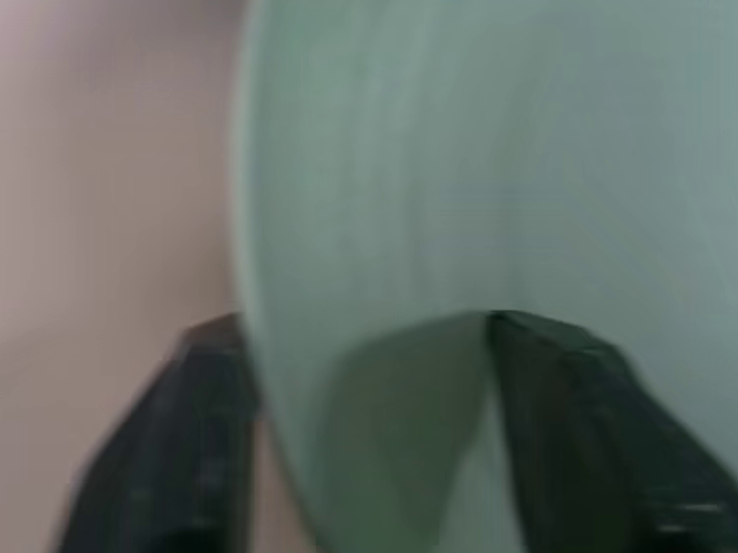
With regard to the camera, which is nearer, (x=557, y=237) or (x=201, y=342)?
(x=201, y=342)

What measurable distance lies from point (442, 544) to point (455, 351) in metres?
0.03

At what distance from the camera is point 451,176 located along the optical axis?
112mm

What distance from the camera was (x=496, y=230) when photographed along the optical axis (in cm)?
11.5

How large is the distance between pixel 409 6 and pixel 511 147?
2.6 centimetres

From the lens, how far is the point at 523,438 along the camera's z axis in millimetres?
93

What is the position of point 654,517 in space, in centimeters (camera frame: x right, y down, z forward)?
(2.6, 2.2, 7.2)

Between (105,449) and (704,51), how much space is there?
104mm

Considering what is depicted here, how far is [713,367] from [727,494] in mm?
45

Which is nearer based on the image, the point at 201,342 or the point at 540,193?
the point at 201,342

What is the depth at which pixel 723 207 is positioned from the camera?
4.63 inches

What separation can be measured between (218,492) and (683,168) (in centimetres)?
8.5

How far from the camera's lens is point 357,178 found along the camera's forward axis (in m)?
0.11

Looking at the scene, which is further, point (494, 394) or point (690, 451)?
point (494, 394)

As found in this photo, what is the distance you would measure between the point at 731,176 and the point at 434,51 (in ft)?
0.16

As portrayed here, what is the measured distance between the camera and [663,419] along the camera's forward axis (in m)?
0.08

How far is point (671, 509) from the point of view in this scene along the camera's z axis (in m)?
0.07

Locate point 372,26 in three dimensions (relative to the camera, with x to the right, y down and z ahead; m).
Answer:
(0.000, -0.035, 0.108)

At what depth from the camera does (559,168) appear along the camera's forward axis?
0.383 ft

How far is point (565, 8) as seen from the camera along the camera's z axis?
0.393 ft

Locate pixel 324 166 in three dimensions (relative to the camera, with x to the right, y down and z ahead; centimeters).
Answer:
(-0.6, -1.5, 10.5)
